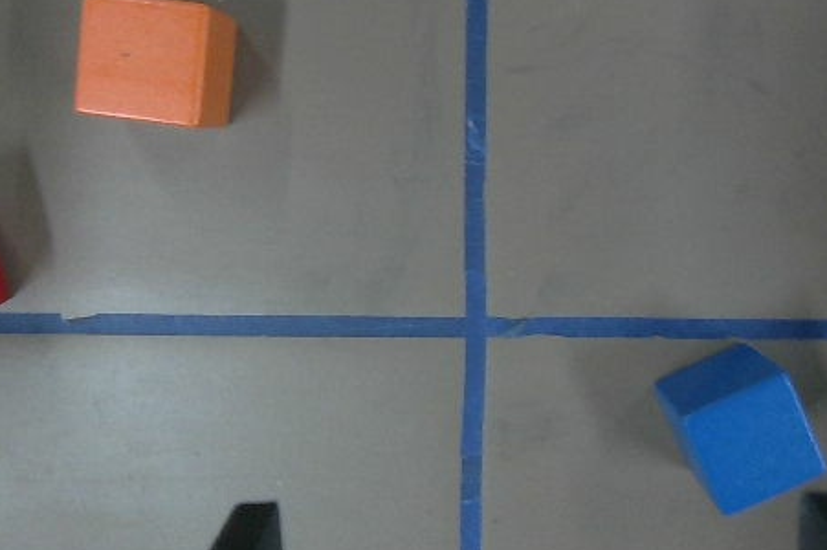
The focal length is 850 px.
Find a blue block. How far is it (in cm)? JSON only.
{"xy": [734, 409], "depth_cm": 35.8}
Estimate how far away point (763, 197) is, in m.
0.401
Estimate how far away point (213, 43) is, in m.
0.348
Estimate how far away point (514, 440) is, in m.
0.407
